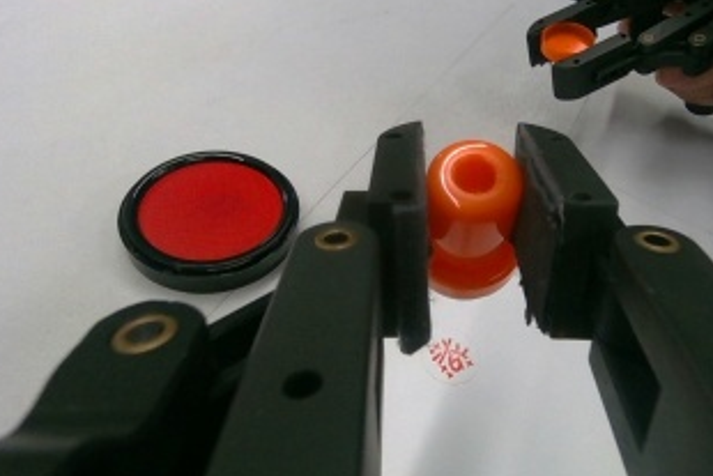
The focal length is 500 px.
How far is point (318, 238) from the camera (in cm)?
7.4
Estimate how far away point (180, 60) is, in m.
0.285
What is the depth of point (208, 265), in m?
0.184
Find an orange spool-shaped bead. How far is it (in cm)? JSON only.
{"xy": [472, 171], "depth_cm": 9.8}
